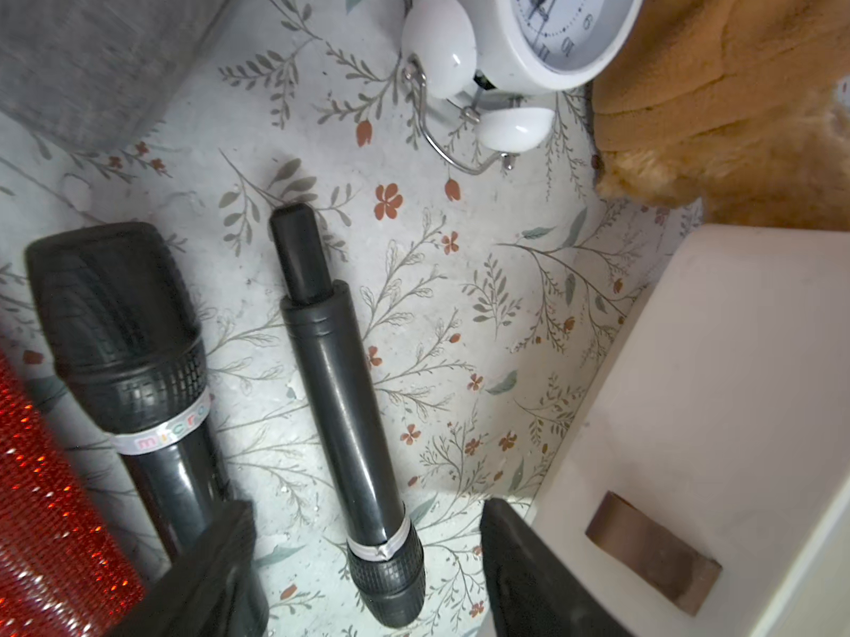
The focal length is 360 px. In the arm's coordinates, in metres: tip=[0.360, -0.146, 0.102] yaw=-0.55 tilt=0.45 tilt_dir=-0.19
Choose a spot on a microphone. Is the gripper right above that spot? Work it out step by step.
Microphone: pixel (345, 408)
Going straight down, the gripper lands at: (307, 385)
Gap right in the picture ~ 0.015 m
Gap up in the picture ~ -0.011 m
Picture right, in the arm's axes = (cos(yaw), sin(yaw)) = (cos(-0.55), sin(-0.55)) = (0.853, -0.523)
Picture up, in the arm's axes = (-sin(yaw), cos(yaw)) = (0.523, 0.853)
Move = gap right * picture right + gap up * picture up = 0.015 * (0.853, -0.523) + (-0.011) * (0.523, 0.853) = (0.007, -0.017) m
New position = tip + move = (0.360, -0.146) + (0.007, -0.017) = (0.367, -0.163) m
Length of the move = sqrt(0.007**2 + (-0.017)**2) = 0.018 m
Lined up (within 0.02 m)? 0.018 < 0.02, so yes
